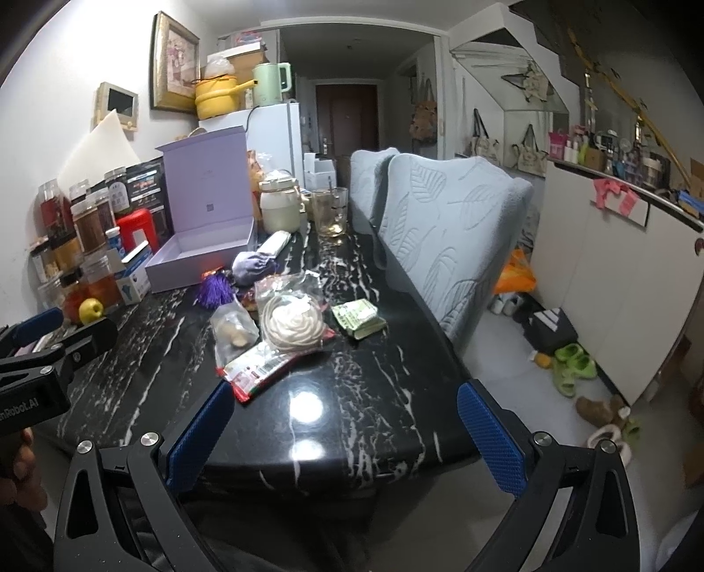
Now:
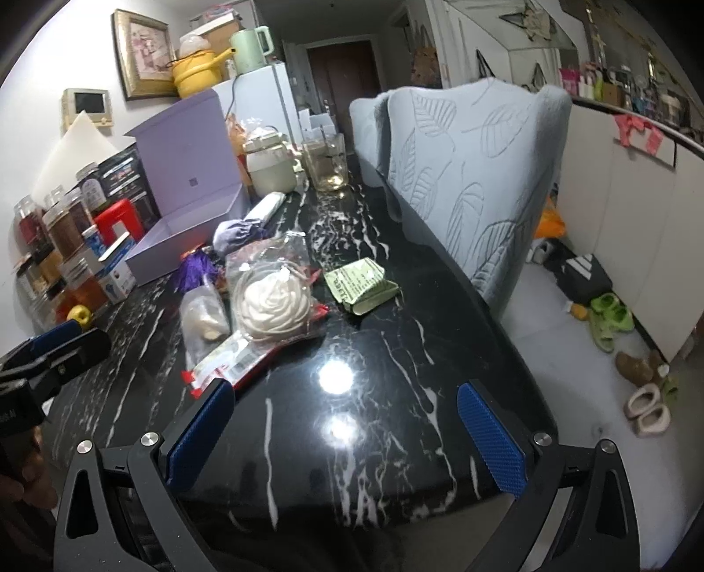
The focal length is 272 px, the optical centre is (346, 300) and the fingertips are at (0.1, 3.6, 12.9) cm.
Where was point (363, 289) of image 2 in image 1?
[361, 321]
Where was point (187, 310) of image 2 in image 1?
[222, 320]
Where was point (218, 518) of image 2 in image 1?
[250, 475]
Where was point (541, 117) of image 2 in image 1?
[505, 206]
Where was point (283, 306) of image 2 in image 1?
[304, 326]
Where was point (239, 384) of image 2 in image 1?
[267, 379]
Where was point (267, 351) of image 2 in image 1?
[290, 357]
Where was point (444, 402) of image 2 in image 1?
[416, 398]
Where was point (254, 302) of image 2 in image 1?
[280, 321]
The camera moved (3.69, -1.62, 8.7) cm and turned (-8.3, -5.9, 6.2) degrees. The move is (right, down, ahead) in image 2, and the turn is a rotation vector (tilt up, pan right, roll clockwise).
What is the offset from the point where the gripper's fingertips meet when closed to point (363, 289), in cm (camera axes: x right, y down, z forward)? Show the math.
In image 1: (361, 321)
Lens distortion: small
With the camera's turn undone = (361, 321) rotated by (8.3, 5.9, -6.2) degrees = (389, 278)
Shift in x = 389 - 363 = 26 px
Pixels from centre = 389 - 346 = 43 px
Depth = (focal length * move right - pixels from centre * move ahead) / shift = (272 * 3.69 - 43 * 8.7) / 26 = (1003.68 - 374.1) / 26 = 629.58 / 26 = 24.2 cm
Right of the camera = (x - centre x) * depth / focal length = (363 - 346) * 24.2 / 272 = 1.5 cm
Down from the camera = (y - centre y) * depth / focal length = (289 - 300) * 24.2 / 272 = -1.0 cm
From the fingertips = (right, down, depth) - fingertips = (1.5, -1.0, 24.2) - (0.1, 3.6, 12.9) = (1.4, -4.6, 11.3) cm
Between the fingers? no
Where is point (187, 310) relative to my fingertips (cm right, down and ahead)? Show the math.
In image 1: (222, 320)
Lens distortion: too large to triangulate
Estimated depth: about 22.6 cm
Right of the camera: about -15.1 cm
Down from the camera: about 1.0 cm
From the fingertips = (right, down, depth) - fingertips = (-15.1, 1.0, 22.6) - (0.1, 3.6, 12.9) = (-15.2, -2.6, 9.7) cm
Between the fingers? no
